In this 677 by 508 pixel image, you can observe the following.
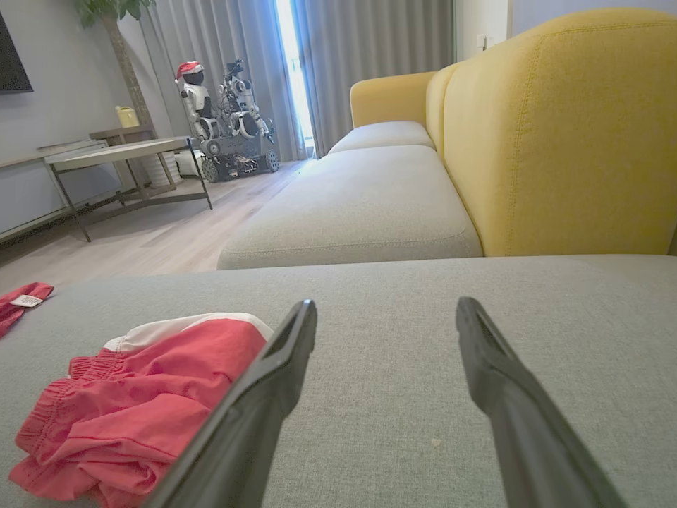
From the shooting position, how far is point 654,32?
44.1cm

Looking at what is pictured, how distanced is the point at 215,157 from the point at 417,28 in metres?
2.241

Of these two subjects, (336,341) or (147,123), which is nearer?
(336,341)

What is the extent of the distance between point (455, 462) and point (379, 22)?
12.870ft

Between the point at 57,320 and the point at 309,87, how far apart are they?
3.682 meters

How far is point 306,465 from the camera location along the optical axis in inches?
9.08

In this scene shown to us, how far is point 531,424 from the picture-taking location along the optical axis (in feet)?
0.199

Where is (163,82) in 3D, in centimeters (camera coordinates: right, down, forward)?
(-182.0, -178.4, 397.3)

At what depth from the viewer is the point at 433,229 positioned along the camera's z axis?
69.8 cm

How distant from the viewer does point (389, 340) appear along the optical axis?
1.065 ft

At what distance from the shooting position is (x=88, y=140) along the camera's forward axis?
2.831m

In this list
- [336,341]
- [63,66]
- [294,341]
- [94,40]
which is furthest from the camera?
[94,40]

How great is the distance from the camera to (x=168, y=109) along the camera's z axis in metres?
4.066

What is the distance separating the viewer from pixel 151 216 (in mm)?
2550

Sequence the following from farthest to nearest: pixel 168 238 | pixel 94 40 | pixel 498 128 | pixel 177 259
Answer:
1. pixel 94 40
2. pixel 168 238
3. pixel 177 259
4. pixel 498 128

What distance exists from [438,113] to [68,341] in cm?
165.4

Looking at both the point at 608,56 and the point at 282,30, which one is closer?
the point at 608,56

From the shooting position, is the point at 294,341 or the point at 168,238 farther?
the point at 168,238

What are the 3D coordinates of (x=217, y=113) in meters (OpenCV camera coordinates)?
(-1.173, -1.367, 3.675)

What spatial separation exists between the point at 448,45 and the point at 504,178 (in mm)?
3391

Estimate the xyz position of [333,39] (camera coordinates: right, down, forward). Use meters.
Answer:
(-0.041, -2.060, 3.507)

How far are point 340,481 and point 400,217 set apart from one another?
1.913 ft

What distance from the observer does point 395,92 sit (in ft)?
9.046
